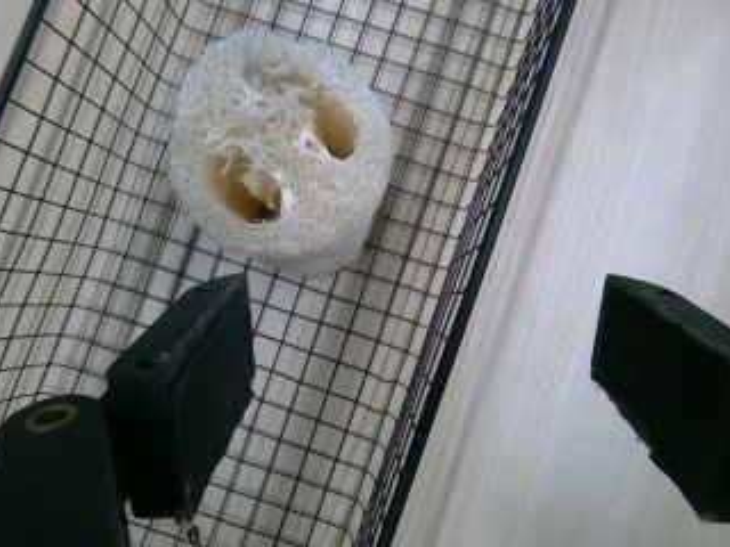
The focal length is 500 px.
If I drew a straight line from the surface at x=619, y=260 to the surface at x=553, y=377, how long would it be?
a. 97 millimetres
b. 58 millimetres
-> b. 58 millimetres
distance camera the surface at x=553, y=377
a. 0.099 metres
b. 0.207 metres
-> b. 0.207 metres
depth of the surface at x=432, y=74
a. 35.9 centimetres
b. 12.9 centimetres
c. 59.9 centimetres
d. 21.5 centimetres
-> d. 21.5 centimetres
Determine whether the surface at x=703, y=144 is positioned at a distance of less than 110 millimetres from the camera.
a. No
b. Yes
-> a. No
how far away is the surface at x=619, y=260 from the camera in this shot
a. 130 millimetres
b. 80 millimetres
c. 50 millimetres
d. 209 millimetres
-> d. 209 millimetres
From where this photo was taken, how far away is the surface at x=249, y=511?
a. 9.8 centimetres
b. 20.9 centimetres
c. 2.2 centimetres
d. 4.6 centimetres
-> b. 20.9 centimetres
